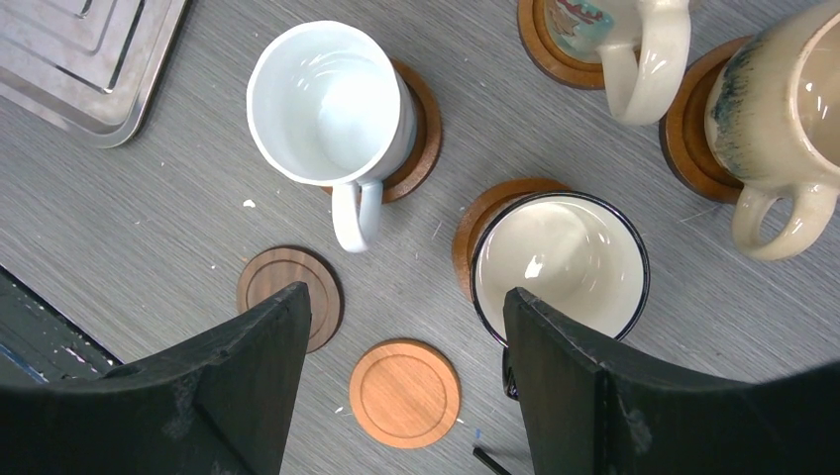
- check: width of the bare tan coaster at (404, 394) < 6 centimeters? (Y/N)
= N
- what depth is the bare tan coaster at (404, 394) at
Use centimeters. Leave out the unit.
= 33.9
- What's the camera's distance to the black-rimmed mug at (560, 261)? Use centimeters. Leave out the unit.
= 29.9
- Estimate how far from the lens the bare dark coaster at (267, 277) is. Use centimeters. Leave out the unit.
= 34.4
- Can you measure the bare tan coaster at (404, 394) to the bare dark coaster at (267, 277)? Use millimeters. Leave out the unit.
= 144
